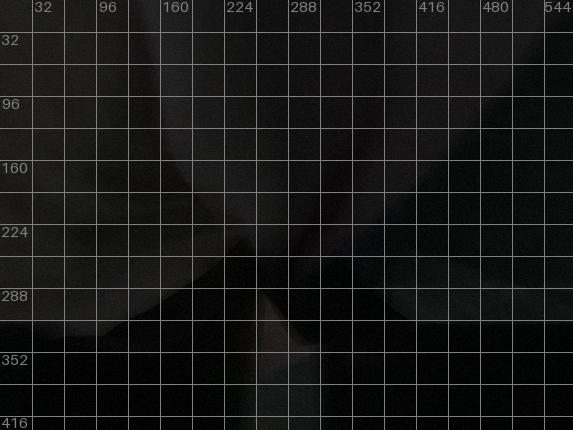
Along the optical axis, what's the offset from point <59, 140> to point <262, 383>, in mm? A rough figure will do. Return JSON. {"estimate_mm": 93}
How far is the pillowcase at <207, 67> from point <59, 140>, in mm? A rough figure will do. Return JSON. {"estimate_mm": 70}
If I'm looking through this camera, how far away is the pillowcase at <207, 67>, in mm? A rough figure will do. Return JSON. {"estimate_mm": 135}
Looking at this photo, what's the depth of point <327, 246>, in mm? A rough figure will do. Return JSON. {"estimate_mm": 143}
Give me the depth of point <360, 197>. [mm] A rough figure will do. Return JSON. {"estimate_mm": 139}
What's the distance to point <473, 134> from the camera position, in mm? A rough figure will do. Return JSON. {"estimate_mm": 113}
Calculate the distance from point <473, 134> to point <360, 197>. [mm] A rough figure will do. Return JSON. {"estimate_mm": 37}
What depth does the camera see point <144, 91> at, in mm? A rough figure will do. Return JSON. {"estimate_mm": 152}
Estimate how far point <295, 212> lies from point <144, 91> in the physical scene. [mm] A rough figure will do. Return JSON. {"estimate_mm": 60}
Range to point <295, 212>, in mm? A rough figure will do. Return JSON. {"estimate_mm": 142}
